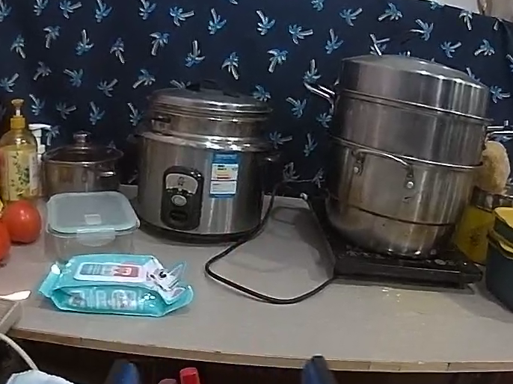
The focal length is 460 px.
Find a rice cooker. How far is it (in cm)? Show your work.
Location: (202, 139)
Endpoints: (138, 161), (266, 163)
Size in pixels = √((266 - 138)² + (163 - 161)²) = 128 px
Physical size ≈ 23.0 cm
Depth = focal length · physical size / size in pixels = 460 · 23.0 / 128 = 82.7 cm
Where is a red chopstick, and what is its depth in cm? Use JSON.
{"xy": [189, 378], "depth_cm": 18.5}
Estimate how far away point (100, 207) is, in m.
0.778
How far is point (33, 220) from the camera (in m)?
0.760
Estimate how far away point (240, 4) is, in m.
0.912
